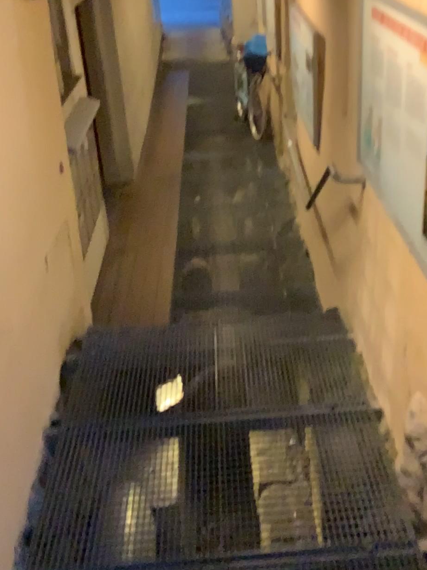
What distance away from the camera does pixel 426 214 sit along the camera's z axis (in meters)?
2.68

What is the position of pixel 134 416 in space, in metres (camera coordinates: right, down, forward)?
(-0.41, 0.68, 3.89)

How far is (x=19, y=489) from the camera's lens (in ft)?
11.0

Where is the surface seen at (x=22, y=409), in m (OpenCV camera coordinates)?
(-0.89, 0.58, 3.55)

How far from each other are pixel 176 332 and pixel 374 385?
4.29ft

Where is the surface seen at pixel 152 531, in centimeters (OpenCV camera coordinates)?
(-26, 104, 318)

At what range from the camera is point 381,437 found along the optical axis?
11.9ft

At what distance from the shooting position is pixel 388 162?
3188mm

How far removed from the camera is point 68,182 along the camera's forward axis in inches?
188

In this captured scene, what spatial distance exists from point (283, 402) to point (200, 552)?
1042 mm

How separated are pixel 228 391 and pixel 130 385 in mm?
551

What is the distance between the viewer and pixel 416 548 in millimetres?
2961

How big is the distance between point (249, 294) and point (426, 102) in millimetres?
2582

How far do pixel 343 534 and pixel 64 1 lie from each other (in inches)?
135

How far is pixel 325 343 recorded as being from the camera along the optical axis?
432 centimetres

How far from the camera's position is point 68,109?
4.82 metres

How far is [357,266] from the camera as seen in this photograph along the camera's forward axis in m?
4.20
